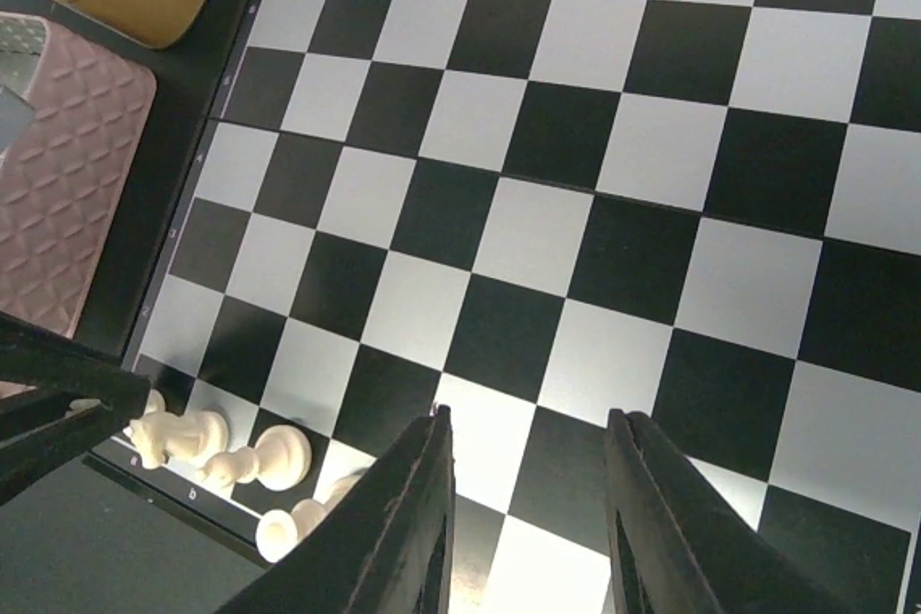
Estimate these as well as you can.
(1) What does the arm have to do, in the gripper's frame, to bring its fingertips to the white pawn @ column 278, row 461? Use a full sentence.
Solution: Measured from the fingertips in the end effector's frame, the white pawn @ column 278, row 461 lies 76 mm to the left, 79 mm down and 72 mm forward.
